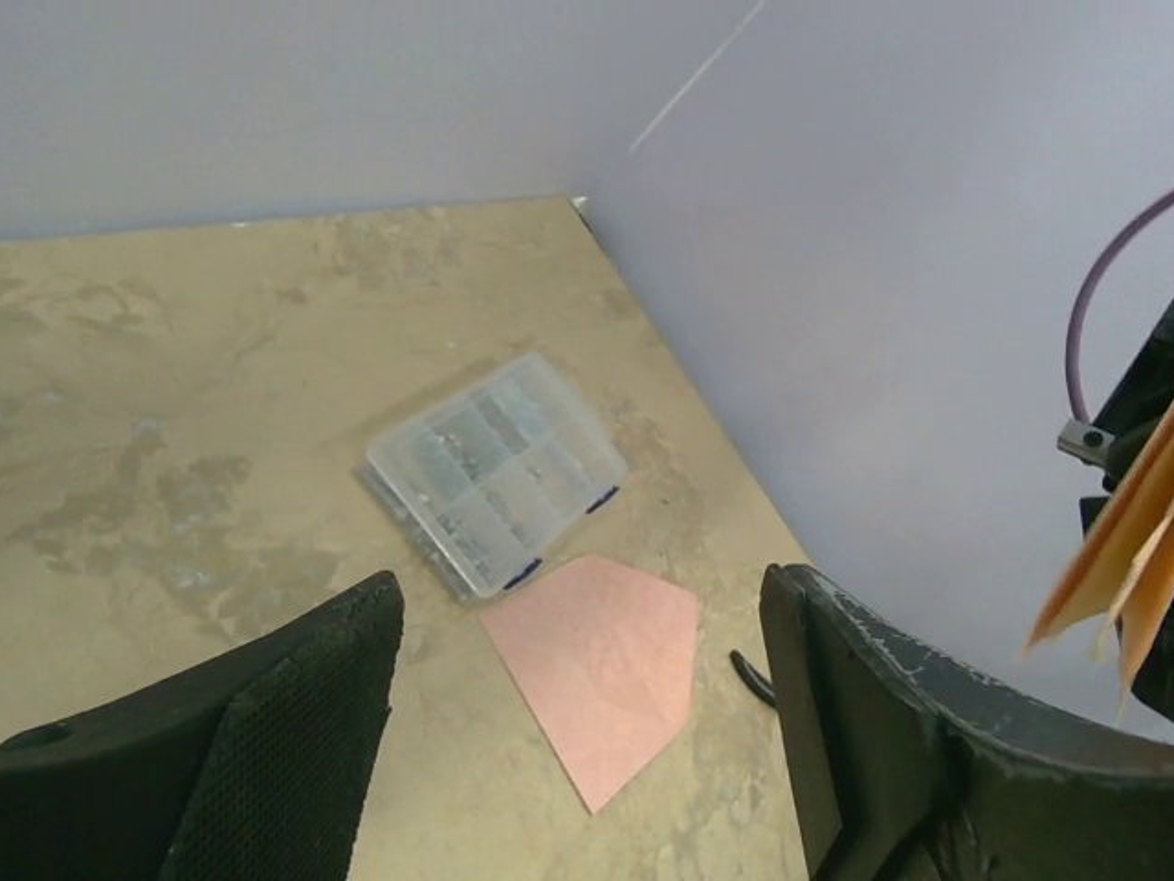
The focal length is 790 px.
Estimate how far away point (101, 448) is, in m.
0.458
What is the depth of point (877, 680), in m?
0.090
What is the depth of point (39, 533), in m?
0.418
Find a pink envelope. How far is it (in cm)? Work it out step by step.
Pixel: (589, 632)
Opposite edges: (563, 566), (665, 744)
Apparent size = √((665 − 563)² + (744 − 566)²) = 205 px
True size ≈ 16.4 cm
Distance from the camera = focal length × true size / apparent size = 790 × 16.4 / 205 = 63.2 cm
